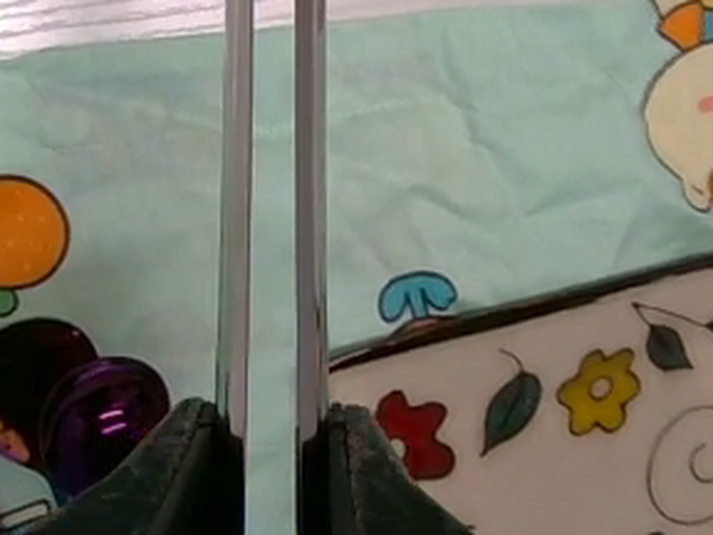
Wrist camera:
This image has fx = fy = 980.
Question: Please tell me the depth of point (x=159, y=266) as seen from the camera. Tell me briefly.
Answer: Seen from the camera, point (x=159, y=266) lies at a depth of 11.6 in.

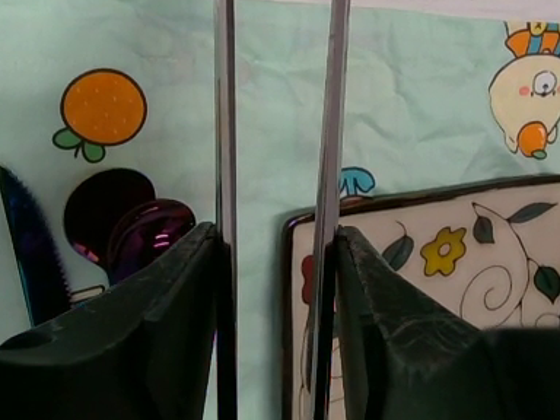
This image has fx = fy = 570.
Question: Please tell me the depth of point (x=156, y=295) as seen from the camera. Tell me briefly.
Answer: Seen from the camera, point (x=156, y=295) lies at a depth of 3.8 in.

